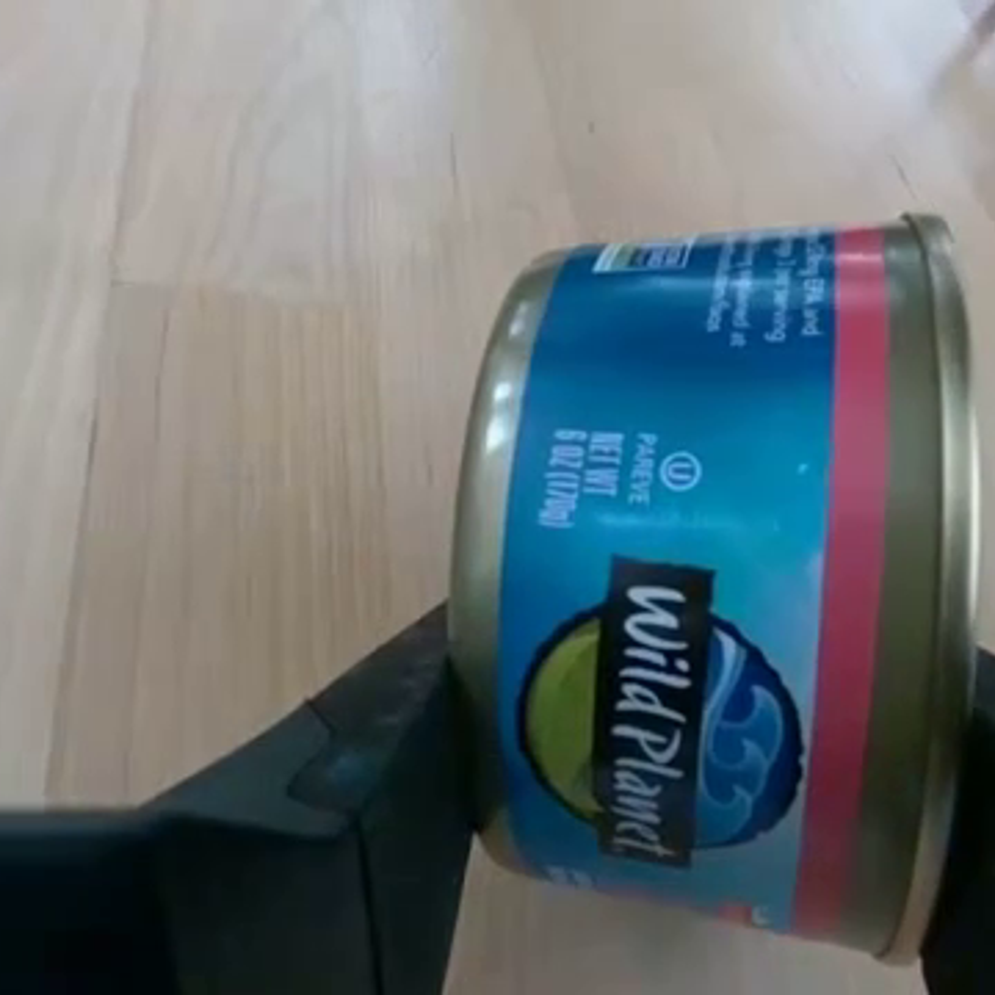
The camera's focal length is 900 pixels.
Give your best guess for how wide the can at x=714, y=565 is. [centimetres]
4.5 centimetres

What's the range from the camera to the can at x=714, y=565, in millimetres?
76 millimetres

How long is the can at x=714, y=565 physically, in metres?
0.068 metres

